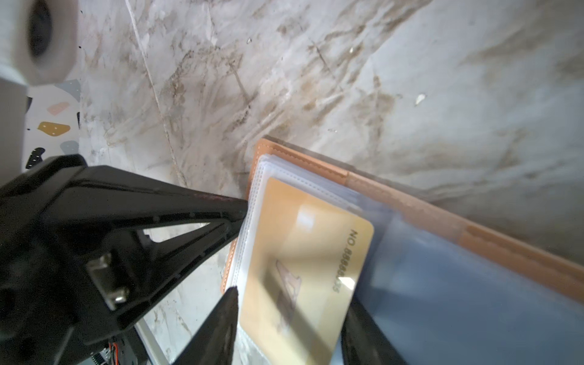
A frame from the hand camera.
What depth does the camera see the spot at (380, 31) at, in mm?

86 mm

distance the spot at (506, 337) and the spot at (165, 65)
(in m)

0.262 m

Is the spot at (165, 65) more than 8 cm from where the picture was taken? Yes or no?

Yes

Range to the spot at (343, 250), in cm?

8.3 cm

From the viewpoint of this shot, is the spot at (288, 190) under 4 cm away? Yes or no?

No

